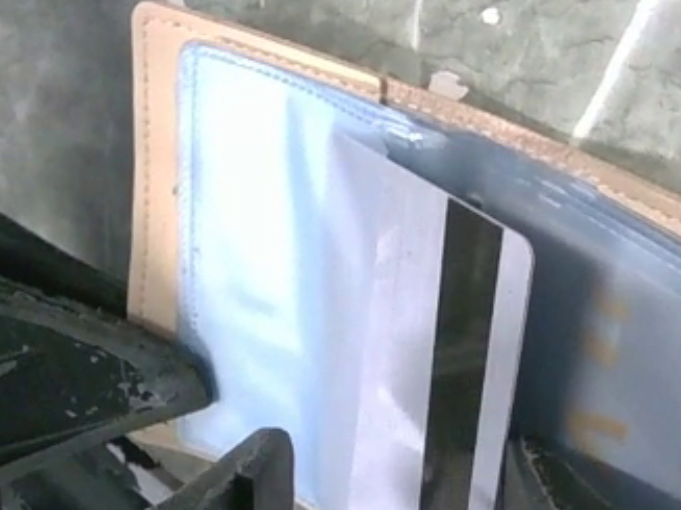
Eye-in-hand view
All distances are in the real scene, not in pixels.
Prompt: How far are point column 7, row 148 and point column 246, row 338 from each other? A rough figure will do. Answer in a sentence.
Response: That's roughly 146 mm.

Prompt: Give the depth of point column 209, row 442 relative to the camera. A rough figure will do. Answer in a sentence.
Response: Point column 209, row 442 sits about 217 mm away.

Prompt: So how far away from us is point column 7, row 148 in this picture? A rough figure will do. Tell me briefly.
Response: 300 mm, roughly.

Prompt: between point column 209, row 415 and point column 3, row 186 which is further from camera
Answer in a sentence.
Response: Point column 3, row 186 is further away.

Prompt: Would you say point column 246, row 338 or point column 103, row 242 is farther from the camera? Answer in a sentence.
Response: Point column 103, row 242 is the more distant one.

